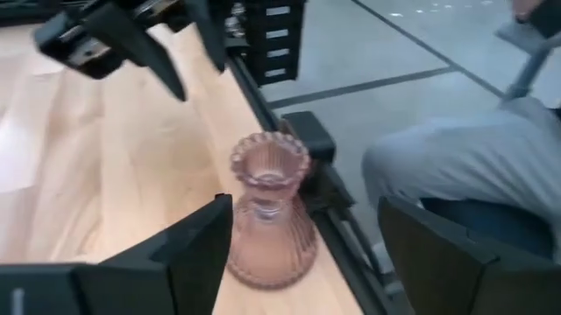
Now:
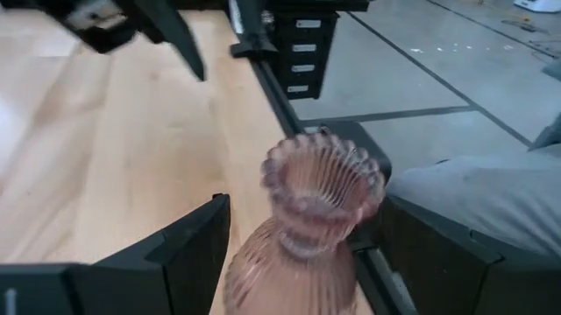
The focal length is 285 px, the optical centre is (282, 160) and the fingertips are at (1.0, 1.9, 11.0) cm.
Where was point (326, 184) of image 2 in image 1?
[276, 166]
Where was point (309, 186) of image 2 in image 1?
[266, 167]
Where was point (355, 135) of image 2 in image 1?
[307, 125]
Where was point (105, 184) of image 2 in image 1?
[118, 182]
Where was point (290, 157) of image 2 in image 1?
[249, 150]
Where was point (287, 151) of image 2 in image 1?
[247, 147]
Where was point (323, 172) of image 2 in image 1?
[274, 157]
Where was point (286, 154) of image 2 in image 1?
[246, 149]
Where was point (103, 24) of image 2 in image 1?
[96, 55]
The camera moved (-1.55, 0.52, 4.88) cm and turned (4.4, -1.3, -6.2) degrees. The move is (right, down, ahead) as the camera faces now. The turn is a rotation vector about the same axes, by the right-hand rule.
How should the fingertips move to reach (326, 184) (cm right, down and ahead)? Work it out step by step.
Match in image 1: (276, 166)
Lens distortion: small
Without the rotation = (276, 166) rotated by (-4.4, 1.3, 6.2) degrees = (281, 188)
Parallax in x = 281 - 326 = -45 px
Pixels from centre = 281 - 282 = -1 px
Depth = (focal length * move right - pixels from centre * move ahead) / parallax = (285 * (-1.55) - (-1) * 4.88) / (-45) = (-441.75 - (-4.88)) / (-45) = -436.87 / (-45) = 9.7 cm
Right of the camera = (x - centre x) * depth / focal length = (326 - 282) * 9.7 / 285 = 1.5 cm
Down from the camera = (y - centre y) * depth / focal length = (184 - 160) * 9.7 / 285 = 0.8 cm
Offset = (right, down, depth) - fingertips = (1.5, 0.8, 9.7) - (1.0, 1.9, 11.0) = (0.5, -1.1, -1.3) cm
Between the fingers? maybe
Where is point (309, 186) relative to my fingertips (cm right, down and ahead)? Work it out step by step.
Match in image 1: (266, 167)
Lens distortion: small
Without the rotation = (266, 167) rotated by (-4.4, 1.3, 6.2) degrees = (271, 187)
Parallax in x = 271 - 309 = -38 px
Pixels from centre = 271 - 282 = -11 px
Depth = (focal length * move right - pixels from centre * move ahead) / parallax = (285 * (-1.55) - (-11) * 4.88) / (-38) = (-441.75 - (-53.68)) / (-38) = -388.07 / (-38) = 10.2 cm
Right of the camera = (x - centre x) * depth / focal length = (309 - 282) * 10.2 / 285 = 1.0 cm
Down from the camera = (y - centre y) * depth / focal length = (186 - 160) * 10.2 / 285 = 0.9 cm
Offset = (right, down, depth) - fingertips = (1.0, 0.9, 10.2) - (1.0, 1.9, 11.0) = (0.0, -1.0, -0.8) cm
Between the fingers? maybe
